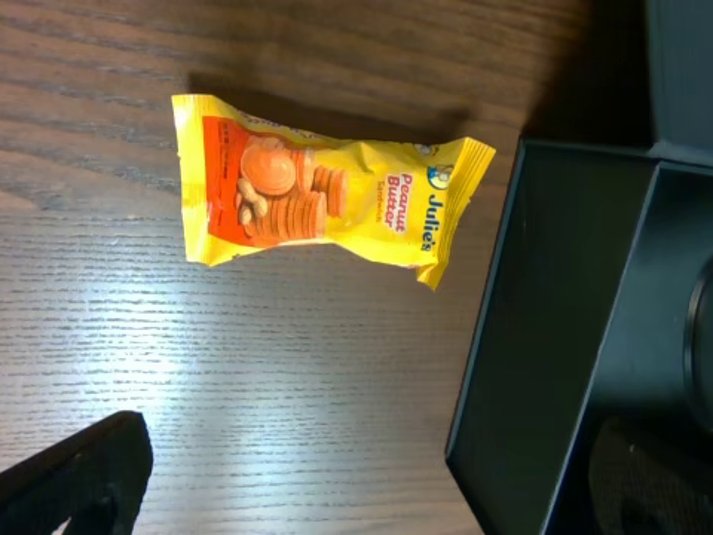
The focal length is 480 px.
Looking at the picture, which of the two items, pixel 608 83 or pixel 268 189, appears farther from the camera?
pixel 608 83

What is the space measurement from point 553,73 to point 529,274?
0.307 ft

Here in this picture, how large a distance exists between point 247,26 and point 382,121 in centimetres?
6.6

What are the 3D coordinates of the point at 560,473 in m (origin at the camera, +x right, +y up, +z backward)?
(0.079, -0.079, -0.183)

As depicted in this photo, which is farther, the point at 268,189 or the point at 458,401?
the point at 458,401

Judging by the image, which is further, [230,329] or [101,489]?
[230,329]

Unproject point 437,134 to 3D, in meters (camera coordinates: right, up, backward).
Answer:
(0.037, 0.060, -0.217)

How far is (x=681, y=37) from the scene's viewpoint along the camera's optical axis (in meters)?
0.158

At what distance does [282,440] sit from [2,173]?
6.75 inches

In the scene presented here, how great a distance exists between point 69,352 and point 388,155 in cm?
16.2

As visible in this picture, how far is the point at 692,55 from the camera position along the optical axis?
0.516 ft

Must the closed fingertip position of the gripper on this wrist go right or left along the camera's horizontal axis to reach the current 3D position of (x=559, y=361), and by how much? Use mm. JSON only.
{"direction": "right", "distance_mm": 80}

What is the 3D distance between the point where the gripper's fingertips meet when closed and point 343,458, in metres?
0.181

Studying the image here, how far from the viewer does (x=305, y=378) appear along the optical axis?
24.1 centimetres

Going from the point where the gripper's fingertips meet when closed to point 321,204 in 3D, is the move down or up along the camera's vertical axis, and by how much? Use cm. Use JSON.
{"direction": "up", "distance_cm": 5.7}

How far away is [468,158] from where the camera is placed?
0.200 m

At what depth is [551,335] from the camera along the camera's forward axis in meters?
0.196

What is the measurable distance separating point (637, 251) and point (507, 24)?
142 mm

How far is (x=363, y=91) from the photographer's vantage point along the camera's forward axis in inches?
8.04

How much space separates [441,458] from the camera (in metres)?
0.277

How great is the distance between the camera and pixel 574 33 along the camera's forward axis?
0.709ft

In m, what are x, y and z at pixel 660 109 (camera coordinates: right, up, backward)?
(0.098, 0.051, -0.152)

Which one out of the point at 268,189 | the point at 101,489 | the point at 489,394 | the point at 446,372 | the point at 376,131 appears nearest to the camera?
the point at 101,489

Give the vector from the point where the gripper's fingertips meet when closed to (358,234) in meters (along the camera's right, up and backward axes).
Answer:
(0.000, 0.047, -0.093)

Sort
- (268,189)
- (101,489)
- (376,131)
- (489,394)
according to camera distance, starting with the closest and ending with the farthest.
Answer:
(101,489)
(268,189)
(376,131)
(489,394)

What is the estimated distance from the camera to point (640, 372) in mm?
289

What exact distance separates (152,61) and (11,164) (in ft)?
0.218
